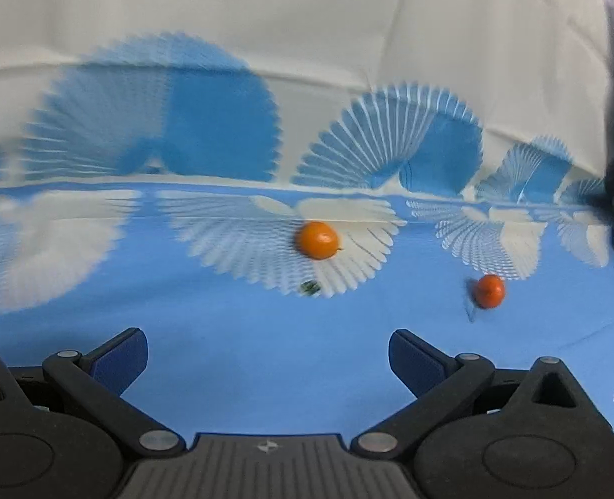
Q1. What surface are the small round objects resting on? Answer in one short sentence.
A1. They are resting on a blue and white patterned cloth.

Q2. What's the 3D distance the redder fruit located at (490, 291) to the lighter orange fruit located at (319, 239)? A rough figure will do.
A2. ~21 centimetres

Q3. Looking at this photo, is the lighter orange fruit located at (319, 239) or point (152, 311) farther from where the picture was taken?
A3. It's the lighter orange fruit located at (319, 239).

Q4. Which of the patterned cloth located at (231, 338) or the redder fruit located at (490, 291) is the shorter distance from the camera?
A4. The patterned cloth sits closer.

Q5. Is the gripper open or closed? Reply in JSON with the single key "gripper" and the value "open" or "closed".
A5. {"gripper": "open"}

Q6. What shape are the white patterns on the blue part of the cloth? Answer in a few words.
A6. Fan-like, with radiating stripes

